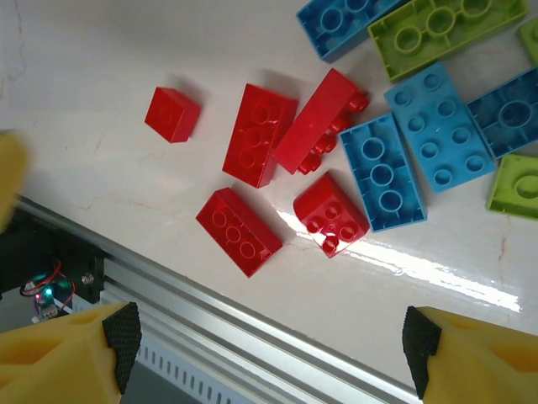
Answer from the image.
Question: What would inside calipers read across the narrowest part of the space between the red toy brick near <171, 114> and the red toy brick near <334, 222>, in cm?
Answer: 10.0

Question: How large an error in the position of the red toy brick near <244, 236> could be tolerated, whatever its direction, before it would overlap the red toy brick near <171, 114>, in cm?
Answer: 4.9

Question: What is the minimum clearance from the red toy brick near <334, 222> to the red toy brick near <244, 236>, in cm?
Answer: 2.9

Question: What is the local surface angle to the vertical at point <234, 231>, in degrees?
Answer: 88

